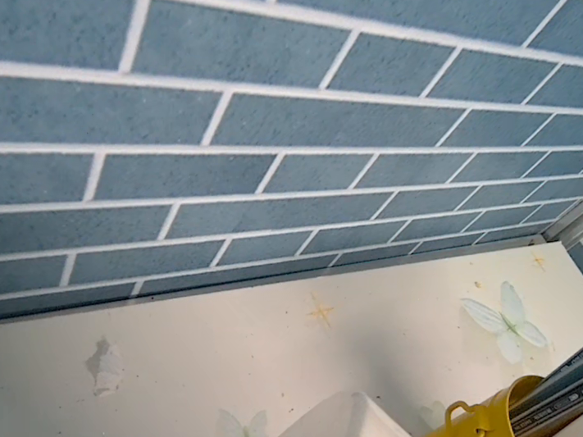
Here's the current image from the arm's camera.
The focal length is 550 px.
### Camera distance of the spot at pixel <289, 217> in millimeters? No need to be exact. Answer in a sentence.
The spot at pixel <289, 217> sits 455 mm from the camera.

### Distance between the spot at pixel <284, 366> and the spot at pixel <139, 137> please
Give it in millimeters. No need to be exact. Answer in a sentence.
The straight-line distance between the spot at pixel <284, 366> and the spot at pixel <139, 137> is 212 mm.

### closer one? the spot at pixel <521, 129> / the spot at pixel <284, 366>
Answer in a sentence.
Measured from the camera, the closer of the spot at pixel <521, 129> and the spot at pixel <284, 366> is the spot at pixel <284, 366>.

